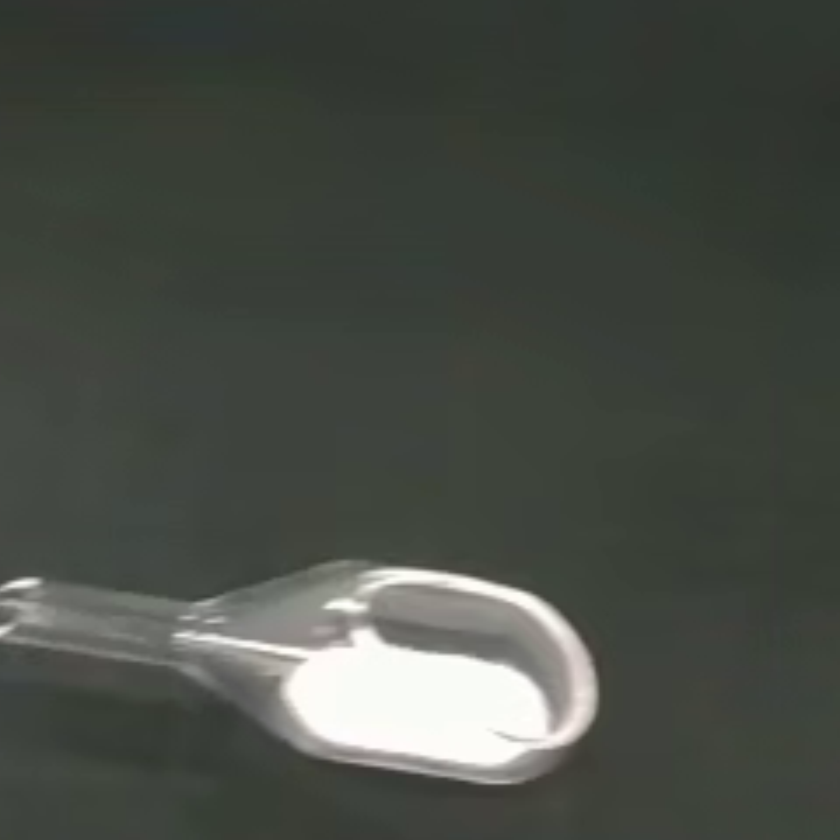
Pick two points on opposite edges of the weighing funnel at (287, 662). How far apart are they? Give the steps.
True size ≈ 3.1 cm
Edges: (277, 738), (301, 572)
Size in the image = √((301 − 277)² + (738 − 572)²) = 168 px
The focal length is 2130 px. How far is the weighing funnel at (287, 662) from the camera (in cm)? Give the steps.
Depth = focal length × true size ÷ size in the image = 2130 × 3.1 ÷ 168 = 39.3 cm
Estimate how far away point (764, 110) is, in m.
0.505
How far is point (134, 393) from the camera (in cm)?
42.0
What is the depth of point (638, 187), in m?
0.482
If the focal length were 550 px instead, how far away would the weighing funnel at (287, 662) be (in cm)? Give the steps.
Depth = focal length × true size ÷ size in the image = 550 × 3.1 ÷ 168 = 10.1 cm
